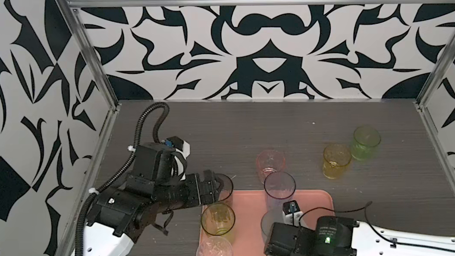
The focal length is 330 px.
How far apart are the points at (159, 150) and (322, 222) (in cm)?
29.5
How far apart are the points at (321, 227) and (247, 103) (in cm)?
80.6
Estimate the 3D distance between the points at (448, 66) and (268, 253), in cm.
96.4
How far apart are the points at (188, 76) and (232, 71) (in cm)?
16.5
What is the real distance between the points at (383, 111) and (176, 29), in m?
0.813
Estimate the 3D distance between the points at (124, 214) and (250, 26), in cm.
76.3
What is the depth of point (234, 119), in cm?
127.7
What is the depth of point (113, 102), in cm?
125.5
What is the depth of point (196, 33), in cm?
107.6
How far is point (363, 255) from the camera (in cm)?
48.0
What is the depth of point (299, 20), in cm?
103.9
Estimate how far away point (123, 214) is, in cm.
48.2
